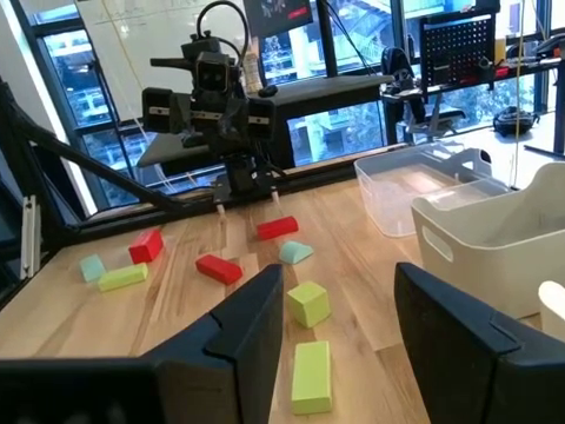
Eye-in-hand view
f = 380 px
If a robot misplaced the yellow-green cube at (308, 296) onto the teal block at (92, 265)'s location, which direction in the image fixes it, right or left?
right

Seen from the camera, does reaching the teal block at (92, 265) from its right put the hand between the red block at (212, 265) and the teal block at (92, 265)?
yes

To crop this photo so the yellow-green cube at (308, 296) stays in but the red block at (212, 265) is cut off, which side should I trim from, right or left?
left

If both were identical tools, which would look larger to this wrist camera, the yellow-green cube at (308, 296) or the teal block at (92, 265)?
the yellow-green cube

